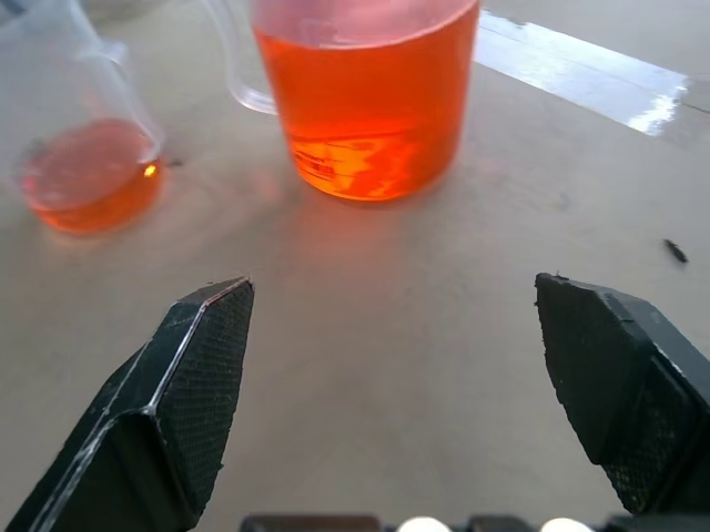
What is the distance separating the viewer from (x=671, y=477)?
0.060 m

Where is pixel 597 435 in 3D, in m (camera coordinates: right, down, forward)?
(0.043, 0.029, 0.074)

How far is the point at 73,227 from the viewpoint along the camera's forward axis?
205mm

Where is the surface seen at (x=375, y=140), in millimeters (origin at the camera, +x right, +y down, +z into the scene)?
(10, -49, 168)

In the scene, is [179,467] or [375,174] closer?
[179,467]

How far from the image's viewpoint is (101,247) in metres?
0.204

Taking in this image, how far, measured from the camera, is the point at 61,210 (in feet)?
0.649

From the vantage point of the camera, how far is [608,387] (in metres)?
0.072

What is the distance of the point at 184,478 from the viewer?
0.208 feet

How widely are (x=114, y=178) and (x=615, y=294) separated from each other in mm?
211

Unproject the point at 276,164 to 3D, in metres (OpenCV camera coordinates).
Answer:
(-0.037, -0.052, 0.222)

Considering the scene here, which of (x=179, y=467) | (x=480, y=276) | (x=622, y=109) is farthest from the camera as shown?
(x=622, y=109)

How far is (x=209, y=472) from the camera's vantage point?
0.071m

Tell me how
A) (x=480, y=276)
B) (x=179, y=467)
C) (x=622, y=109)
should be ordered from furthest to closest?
(x=622, y=109)
(x=480, y=276)
(x=179, y=467)

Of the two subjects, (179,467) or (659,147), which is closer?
(179,467)

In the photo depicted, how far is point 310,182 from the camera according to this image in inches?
8.02

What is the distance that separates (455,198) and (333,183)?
0.181 feet

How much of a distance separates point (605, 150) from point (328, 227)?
5.31 inches

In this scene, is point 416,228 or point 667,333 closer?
point 667,333

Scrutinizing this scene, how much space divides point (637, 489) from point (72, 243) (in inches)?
9.16

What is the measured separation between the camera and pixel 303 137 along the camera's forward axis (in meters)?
0.178

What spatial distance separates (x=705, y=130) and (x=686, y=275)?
0.294 ft

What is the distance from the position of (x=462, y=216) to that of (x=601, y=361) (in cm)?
12.3
